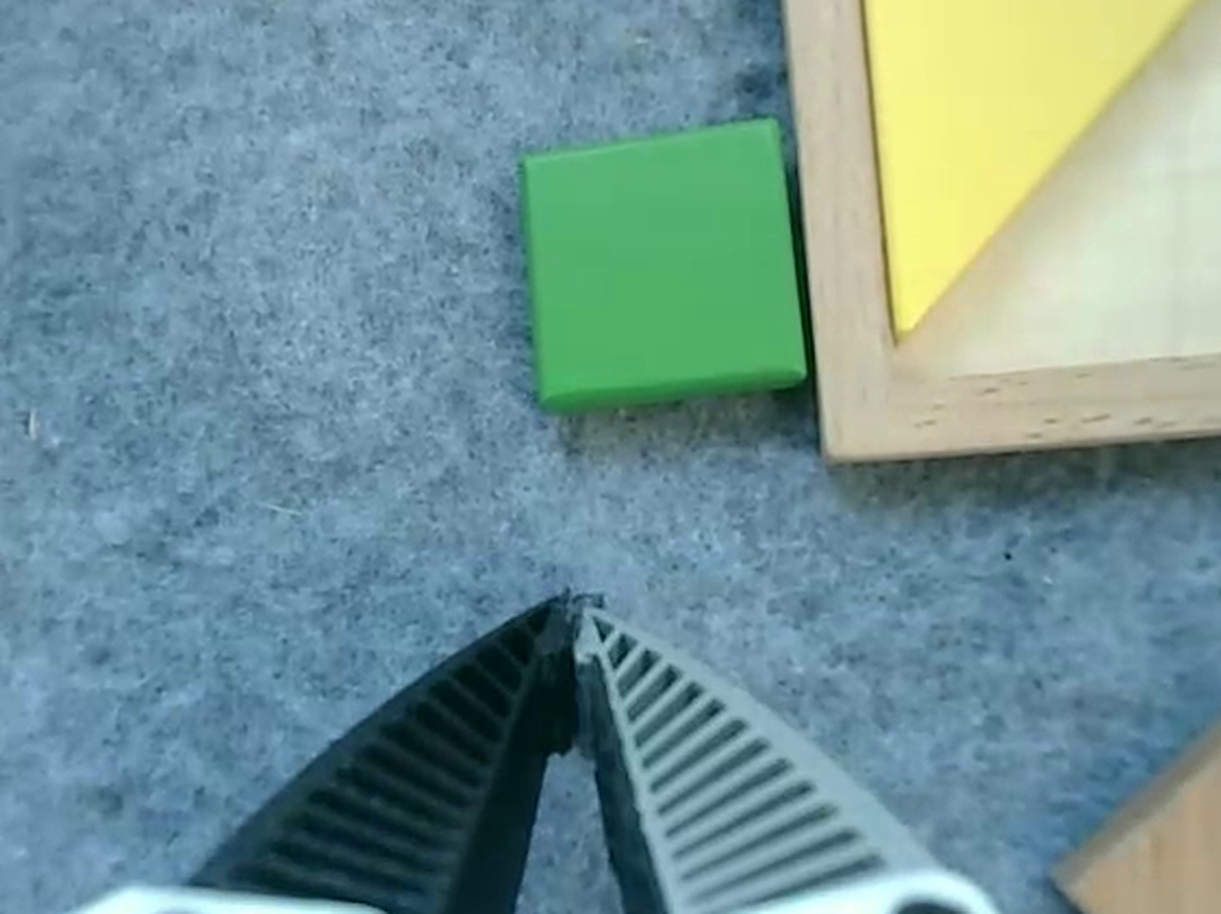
So how far away from us is the tan triangle near (1182,878) in this picture?
Options: 0.063 m | 0.203 m | 0.035 m | 0.113 m
Answer: 0.113 m
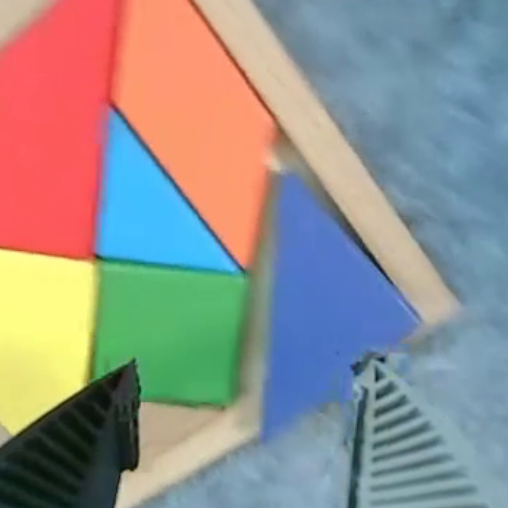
So how far away from us is the small light-blue triangle near (150,225) in this picture?
Options: 0.149 m | 0.271 m
Answer: 0.149 m
